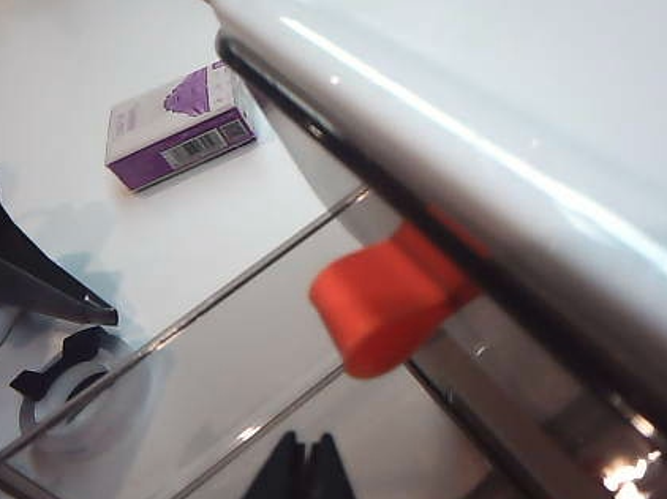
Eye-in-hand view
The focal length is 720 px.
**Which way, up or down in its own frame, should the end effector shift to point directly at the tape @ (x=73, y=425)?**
Down

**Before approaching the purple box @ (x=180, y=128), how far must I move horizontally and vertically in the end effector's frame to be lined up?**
Left: 0.097 m and down: 0.086 m

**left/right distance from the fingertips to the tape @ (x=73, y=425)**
Left: 0.113 m

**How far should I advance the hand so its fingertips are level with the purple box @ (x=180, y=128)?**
~0.263 m

